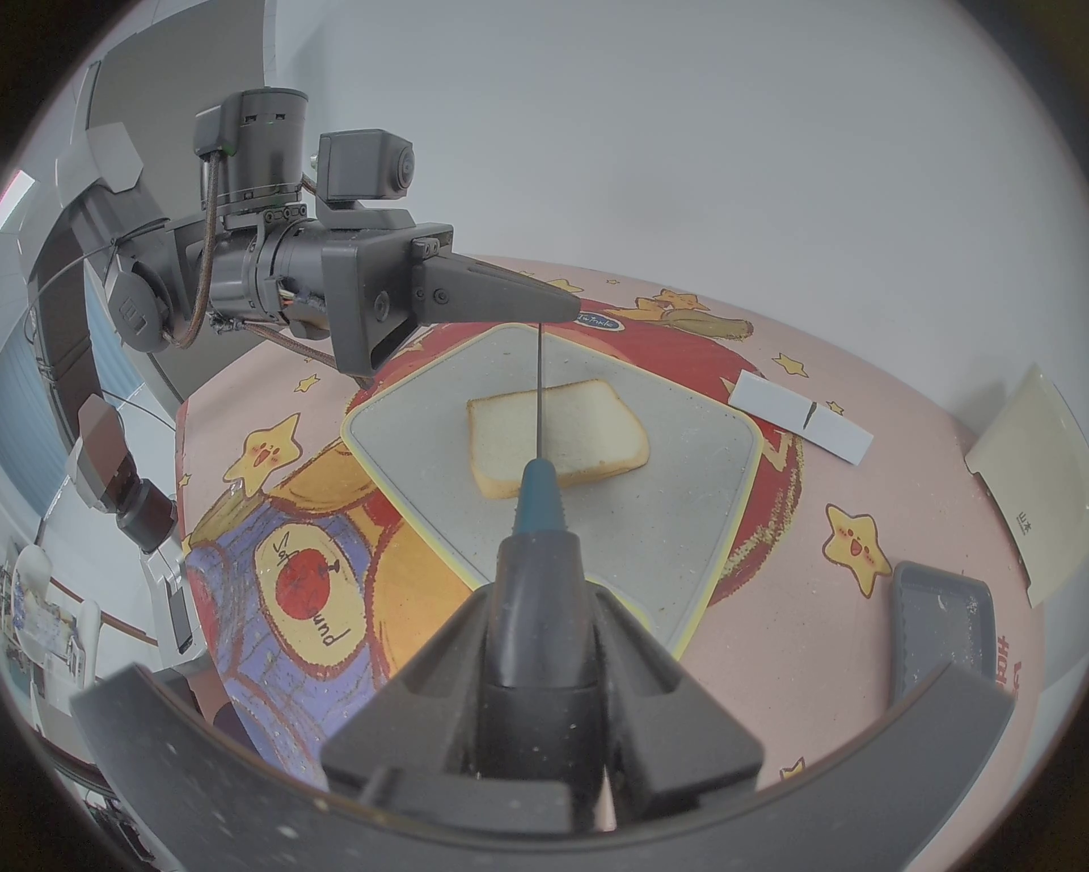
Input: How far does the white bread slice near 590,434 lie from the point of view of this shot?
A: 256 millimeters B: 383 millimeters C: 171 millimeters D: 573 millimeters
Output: C
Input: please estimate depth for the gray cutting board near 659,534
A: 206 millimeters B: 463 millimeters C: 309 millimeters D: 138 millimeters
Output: D
